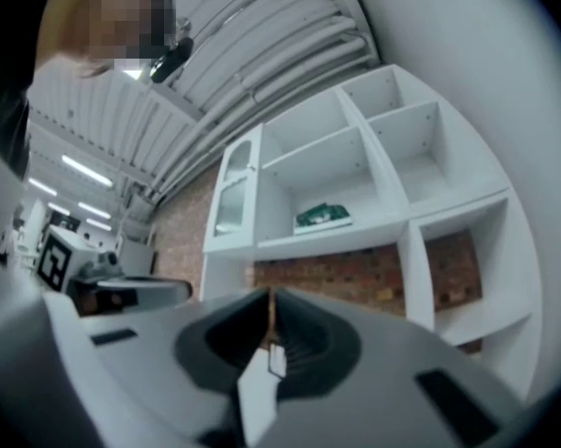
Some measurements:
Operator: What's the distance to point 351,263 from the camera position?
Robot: Approx. 57.6 cm
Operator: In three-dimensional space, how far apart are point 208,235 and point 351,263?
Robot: Approx. 61.4 cm
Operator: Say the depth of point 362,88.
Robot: Approx. 47.7 cm
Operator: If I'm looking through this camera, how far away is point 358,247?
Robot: Approx. 49.7 cm
